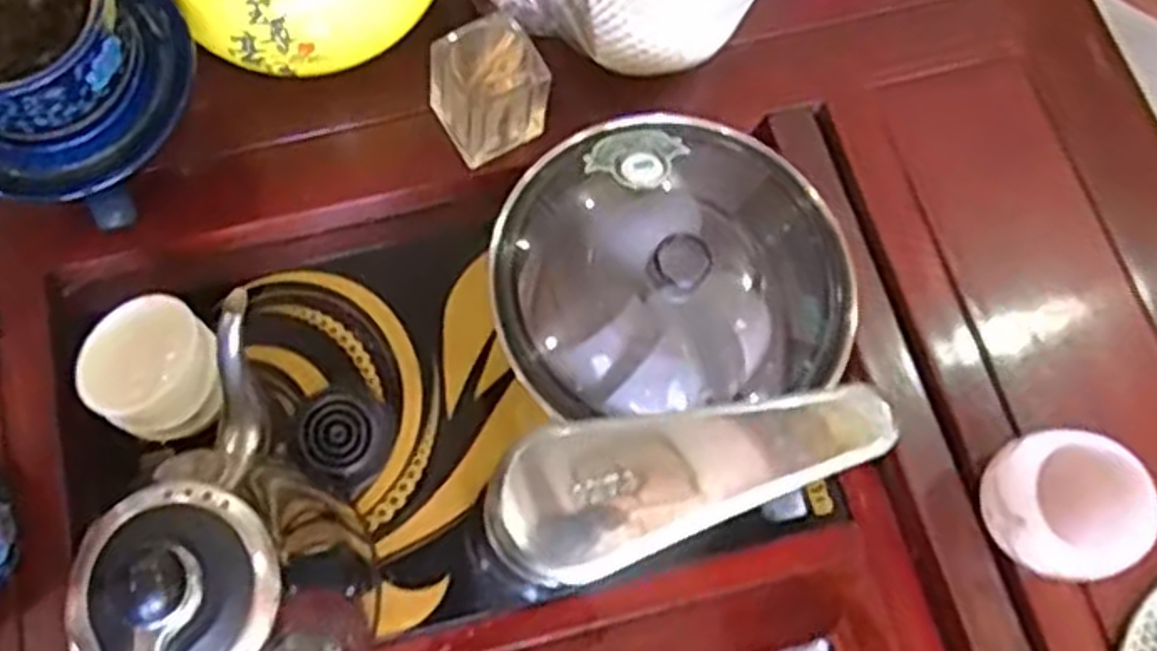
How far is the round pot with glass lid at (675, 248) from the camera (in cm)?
50.5
